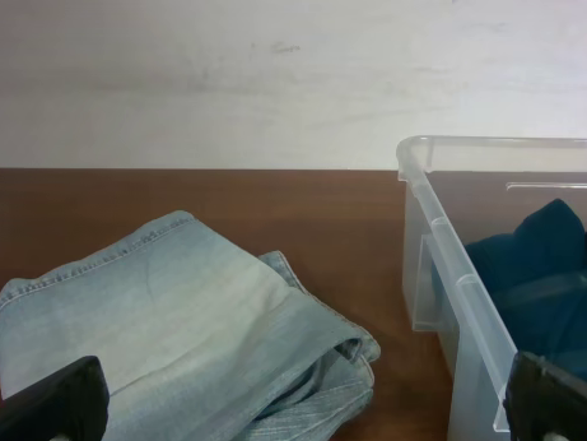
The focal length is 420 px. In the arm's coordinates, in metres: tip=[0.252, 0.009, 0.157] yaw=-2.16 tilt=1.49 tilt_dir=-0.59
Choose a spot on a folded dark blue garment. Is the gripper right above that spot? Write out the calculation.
Folded dark blue garment: pixel (551, 300)
Where the gripper would land: below the image
Gap right in the image ~ 0.153 m
Gap up in the image ~ 0.135 m
Image right, in the arm's axes = (cos(yaw), sin(yaw)) = (cos(-2.16), sin(-2.16)) = (-0.556, -0.831)
Image up, in the arm's axes = (-sin(yaw), cos(yaw)) = (0.831, -0.556)
Move = gap right * image right + gap up * image up = 0.153 * (-0.556, -0.831) + 0.135 * (0.831, -0.556) = (0.027, -0.202) m
New position = tip + move = (0.252, 0.009) + (0.027, -0.202) = (0.279, -0.193) m
Length of the move = sqrt(0.027**2 + (-0.202)**2) = 0.204 m
Lined up (within 0.02 m)? 0.204 >= 0.02, so no
